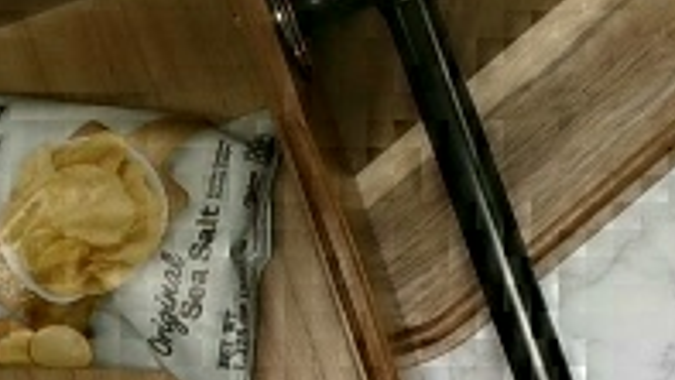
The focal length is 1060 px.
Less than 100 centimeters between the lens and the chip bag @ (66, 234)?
yes

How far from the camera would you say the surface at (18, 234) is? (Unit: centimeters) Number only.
44.3

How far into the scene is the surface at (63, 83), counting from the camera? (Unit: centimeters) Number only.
48.6

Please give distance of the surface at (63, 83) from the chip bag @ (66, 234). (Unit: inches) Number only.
3.3

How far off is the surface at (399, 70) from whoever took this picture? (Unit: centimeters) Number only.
48.0

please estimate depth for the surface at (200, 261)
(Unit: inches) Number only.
16.8

